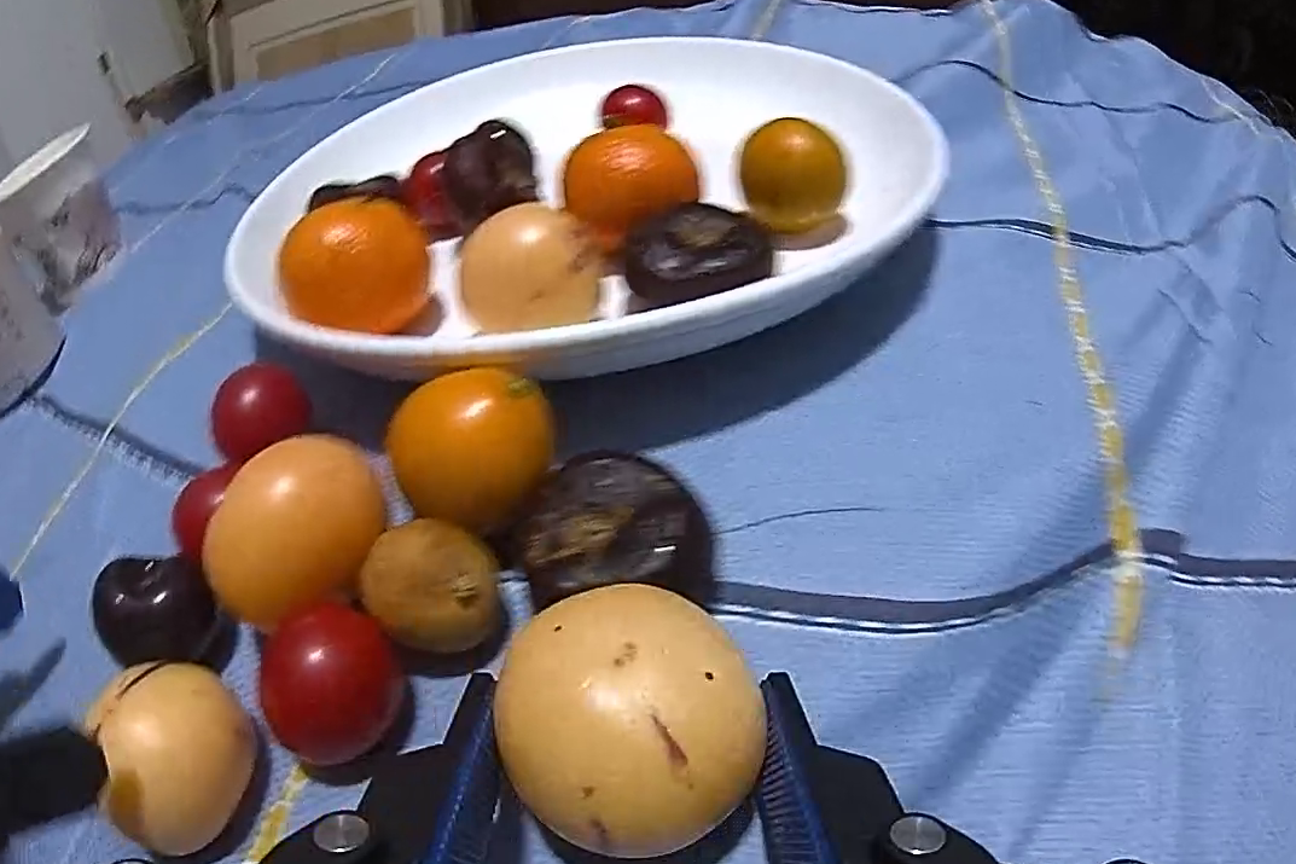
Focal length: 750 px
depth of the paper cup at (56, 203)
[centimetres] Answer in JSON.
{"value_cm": 27.8}
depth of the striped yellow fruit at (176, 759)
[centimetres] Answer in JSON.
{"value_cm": 11.4}
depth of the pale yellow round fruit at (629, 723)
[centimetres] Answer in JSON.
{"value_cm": 9.7}
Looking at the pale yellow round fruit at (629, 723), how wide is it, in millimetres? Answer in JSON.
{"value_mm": 39}
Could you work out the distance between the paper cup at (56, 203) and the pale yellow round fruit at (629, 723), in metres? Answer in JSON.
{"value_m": 0.398}
